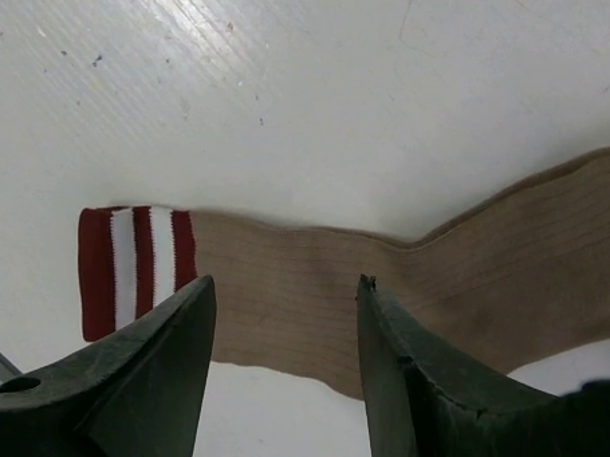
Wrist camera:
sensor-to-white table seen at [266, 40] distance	0.211 m
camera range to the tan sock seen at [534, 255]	0.215 m
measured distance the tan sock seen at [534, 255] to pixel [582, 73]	0.072 m
